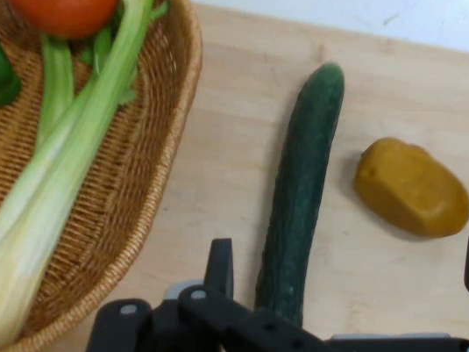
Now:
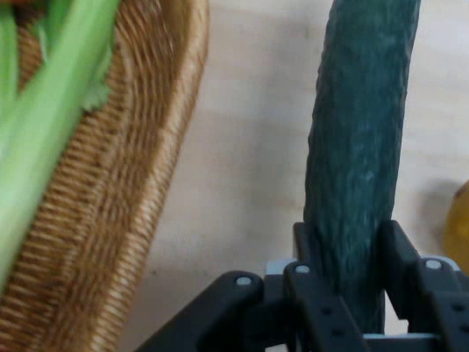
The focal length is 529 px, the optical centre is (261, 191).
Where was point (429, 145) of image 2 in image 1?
[348, 130]
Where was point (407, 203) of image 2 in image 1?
[333, 166]
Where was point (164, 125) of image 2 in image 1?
[175, 107]
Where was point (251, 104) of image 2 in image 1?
[228, 105]
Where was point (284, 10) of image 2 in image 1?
[249, 45]
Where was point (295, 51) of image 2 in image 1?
[258, 71]
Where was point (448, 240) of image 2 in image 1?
[356, 184]
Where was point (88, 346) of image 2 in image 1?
[138, 224]
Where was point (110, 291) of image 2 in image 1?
[150, 195]
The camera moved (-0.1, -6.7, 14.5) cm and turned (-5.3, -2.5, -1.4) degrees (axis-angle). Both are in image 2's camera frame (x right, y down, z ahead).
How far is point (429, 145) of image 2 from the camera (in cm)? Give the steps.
Same point in image 1: (348, 130)
Lens distortion: small
Corrected for the turn = (348, 130) rotated by (5.3, 2.5, 1.4) degrees = (376, 82)
Parallax in y = 82 − 145 = -63 px
Pixels from centre = 82 − 191 = -109 px
Depth = (focal length × move down − pixels from centre × move ahead) / parallax = (529 × (-6.7) − (-109) × 14.5) / (-63) = (-3544.3 − (-1580.5)) / (-63) = -1963.8 / (-63) = 31.2 cm
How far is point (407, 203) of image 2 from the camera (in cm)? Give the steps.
Same point in image 1: (333, 166)
Lens distortion: small
Corrected for the turn = (333, 166) rotated by (5.3, 2.5, 1.4) degrees = (359, 118)
Parallax in y = 118 − 203 = -85 px
Pixels from centre = 118 − 191 = -73 px
Depth = (focal length × move down − pixels from centre × move ahead) / parallax = (529 × (-6.7) − (-73) × 14.5) / (-85) = (-3544.3 − (-1058.5)) / (-85) = -2485.8 / (-85) = 29.2 cm
